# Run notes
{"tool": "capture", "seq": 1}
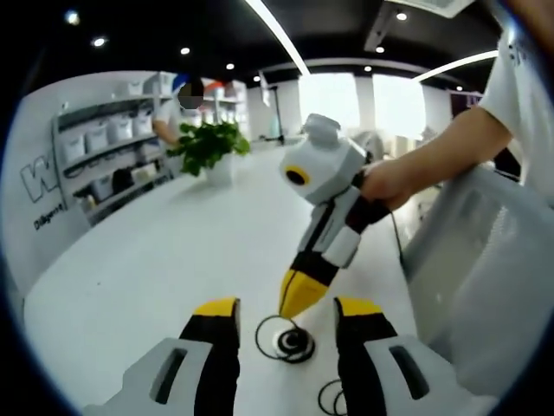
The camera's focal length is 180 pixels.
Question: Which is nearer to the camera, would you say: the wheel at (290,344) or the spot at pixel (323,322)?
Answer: The wheel at (290,344) is nearer the lens.

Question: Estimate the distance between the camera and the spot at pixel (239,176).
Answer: About 0.861 m.

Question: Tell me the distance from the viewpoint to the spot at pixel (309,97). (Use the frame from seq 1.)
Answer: 4.396 m, roughly.

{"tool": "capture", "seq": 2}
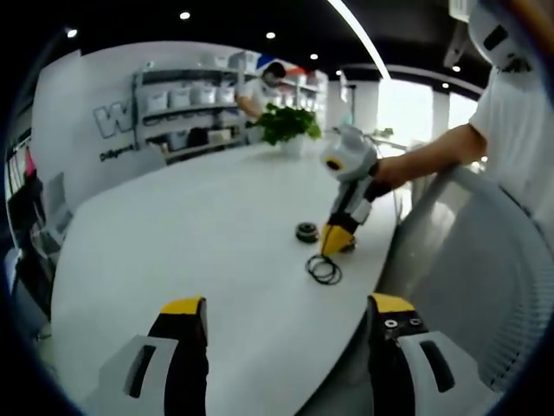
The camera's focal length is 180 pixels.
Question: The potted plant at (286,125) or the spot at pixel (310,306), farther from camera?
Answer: The potted plant at (286,125) is more distant.

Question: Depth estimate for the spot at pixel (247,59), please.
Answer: That's 2.046 m.

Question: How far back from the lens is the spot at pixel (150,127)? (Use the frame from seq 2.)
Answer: Approximately 1.849 m.

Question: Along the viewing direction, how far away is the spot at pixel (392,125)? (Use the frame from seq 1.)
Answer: It's about 3.988 m away.

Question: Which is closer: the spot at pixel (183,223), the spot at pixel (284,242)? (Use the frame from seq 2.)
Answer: Going with the spot at pixel (284,242).

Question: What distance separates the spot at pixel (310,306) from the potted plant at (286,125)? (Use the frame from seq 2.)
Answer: Just about 0.862 m.

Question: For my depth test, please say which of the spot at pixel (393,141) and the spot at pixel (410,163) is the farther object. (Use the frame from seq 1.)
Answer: The spot at pixel (393,141) sits farther back.

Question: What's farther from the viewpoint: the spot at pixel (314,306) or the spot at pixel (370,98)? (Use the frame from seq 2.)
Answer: The spot at pixel (370,98) is the more distant one.

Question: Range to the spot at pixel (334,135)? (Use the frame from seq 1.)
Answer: It's roughly 0.153 m from the lens.

